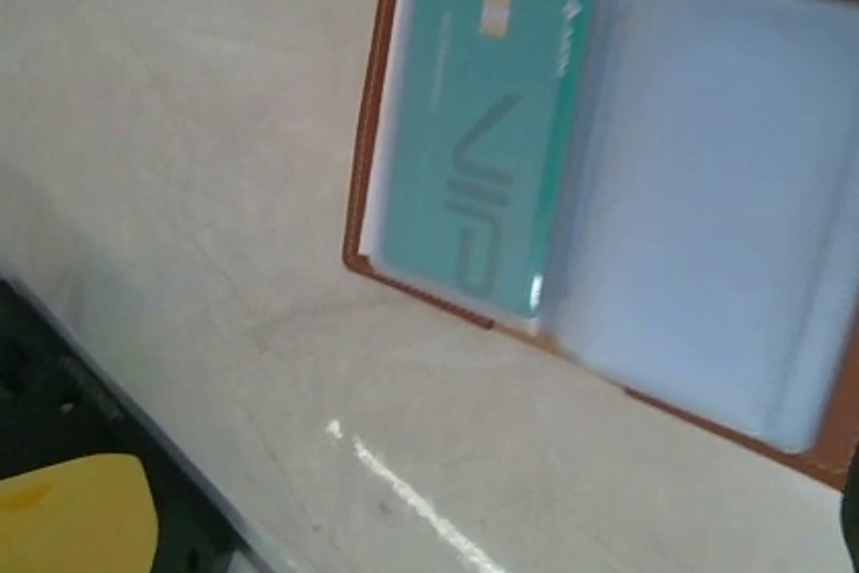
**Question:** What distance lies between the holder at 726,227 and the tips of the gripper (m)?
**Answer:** 0.105

